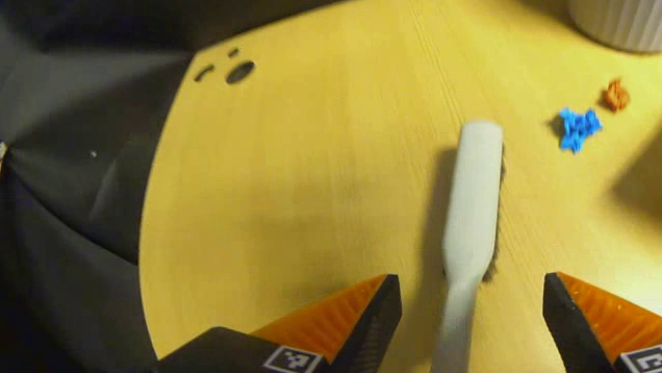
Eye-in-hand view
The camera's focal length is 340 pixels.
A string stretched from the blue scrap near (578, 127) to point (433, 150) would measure 149 mm.
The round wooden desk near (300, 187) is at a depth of 364 mm.
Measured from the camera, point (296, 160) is 382 mm away.
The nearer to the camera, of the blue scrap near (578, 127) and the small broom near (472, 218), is the small broom.
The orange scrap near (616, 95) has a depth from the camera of 235 mm.
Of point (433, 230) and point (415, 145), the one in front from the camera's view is point (433, 230).
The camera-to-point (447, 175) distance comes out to 302 mm.
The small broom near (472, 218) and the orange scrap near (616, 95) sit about 236 mm from each other.
